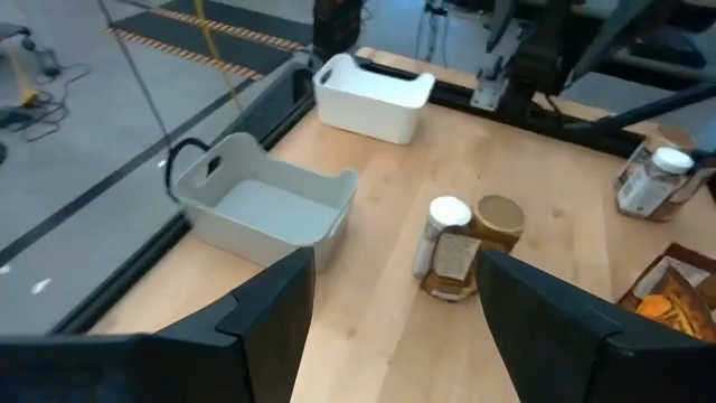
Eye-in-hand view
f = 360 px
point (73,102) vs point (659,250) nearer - Point (659,250)
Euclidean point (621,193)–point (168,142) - 1.973 metres
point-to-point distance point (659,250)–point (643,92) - 0.575 metres
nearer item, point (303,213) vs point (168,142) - Point (303,213)
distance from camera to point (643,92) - 0.894 metres
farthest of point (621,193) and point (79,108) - Point (79,108)
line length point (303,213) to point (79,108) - 2.233 metres
